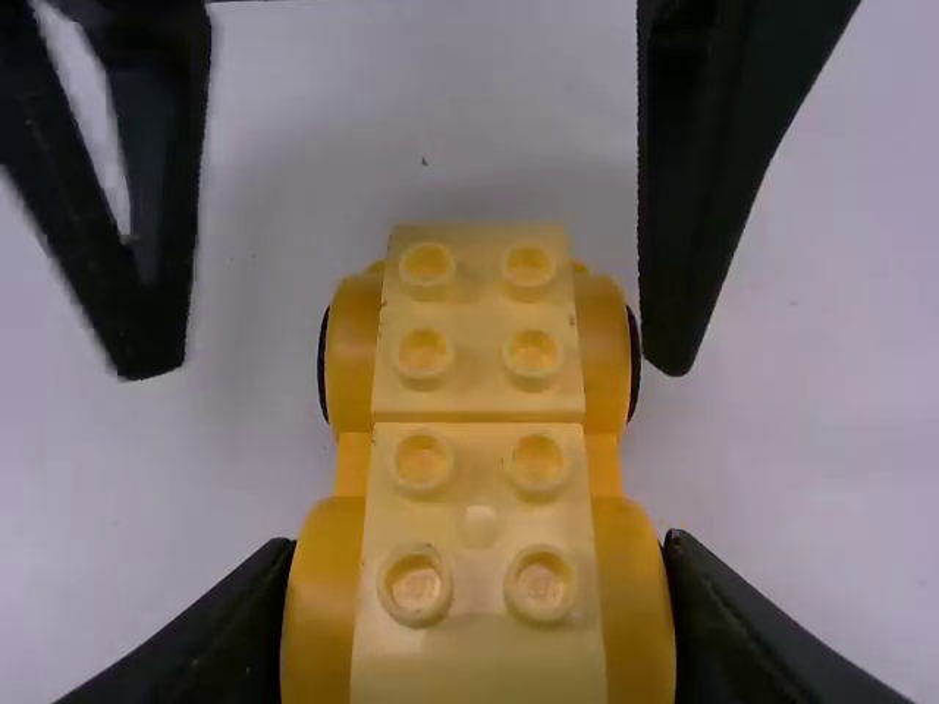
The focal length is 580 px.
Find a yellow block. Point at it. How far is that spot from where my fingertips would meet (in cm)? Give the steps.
Where the fingertips would meet: at (475, 569), depth ≈ 9.5 cm
Yellow block: at (480, 593), depth ≈ 7.5 cm
Forward = object depth - fingertip depth = 7.5 - 9.5 = -2.0 cm
Right of the fingertips ≈ 0.1 cm
Down from the fingertips ≈ -0.4 cm
Distance = √(forward² + right² + down²) = √((-2.0)² + 0.1² + (-0.4)²) = 2.0 cm
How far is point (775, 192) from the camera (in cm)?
16.5
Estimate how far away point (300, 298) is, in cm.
14.8
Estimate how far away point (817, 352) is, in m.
0.138
